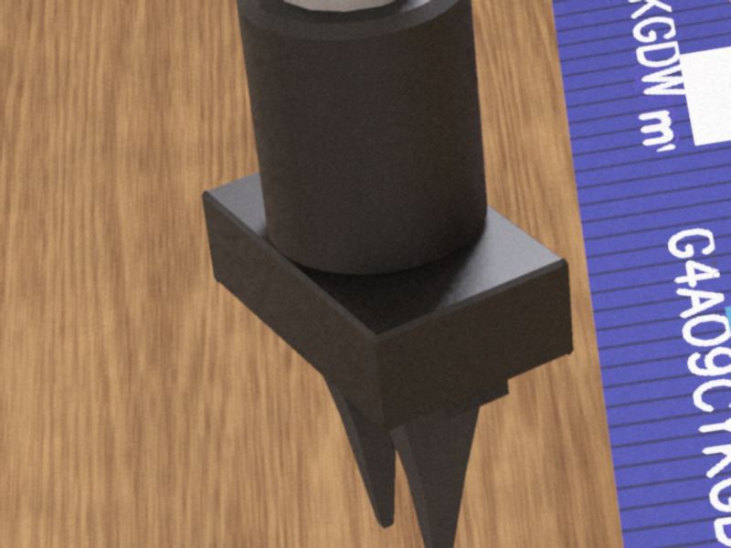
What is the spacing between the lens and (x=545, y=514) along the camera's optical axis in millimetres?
2032

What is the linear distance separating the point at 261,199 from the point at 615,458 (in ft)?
1.468

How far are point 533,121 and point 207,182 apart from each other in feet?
1.049

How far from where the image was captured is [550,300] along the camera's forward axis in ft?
2.110

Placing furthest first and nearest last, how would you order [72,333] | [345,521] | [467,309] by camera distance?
1. [72,333]
2. [345,521]
3. [467,309]

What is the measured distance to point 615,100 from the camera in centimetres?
124.8

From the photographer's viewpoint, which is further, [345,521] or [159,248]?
[159,248]

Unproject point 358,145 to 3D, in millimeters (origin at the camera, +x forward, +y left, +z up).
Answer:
(617, 2, 32)

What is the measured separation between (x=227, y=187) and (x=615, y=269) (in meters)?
0.507

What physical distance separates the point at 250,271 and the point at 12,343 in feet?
5.358

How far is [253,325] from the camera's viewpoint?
223.9cm

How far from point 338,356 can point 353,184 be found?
4.8cm

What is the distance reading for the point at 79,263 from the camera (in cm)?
233.6

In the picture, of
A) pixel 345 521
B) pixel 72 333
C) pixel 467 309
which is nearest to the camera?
pixel 467 309

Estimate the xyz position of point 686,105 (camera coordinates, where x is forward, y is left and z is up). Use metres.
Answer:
(1.236, -0.162, 0.085)

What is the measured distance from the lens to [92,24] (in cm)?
257.4

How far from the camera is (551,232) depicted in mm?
2247

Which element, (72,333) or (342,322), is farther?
(72,333)

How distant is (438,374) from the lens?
0.634 metres

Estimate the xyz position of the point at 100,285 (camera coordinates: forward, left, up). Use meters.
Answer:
(2.311, 0.250, -0.011)

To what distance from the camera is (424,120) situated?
0.618 metres

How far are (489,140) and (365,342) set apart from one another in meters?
1.732

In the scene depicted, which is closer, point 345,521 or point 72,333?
point 345,521
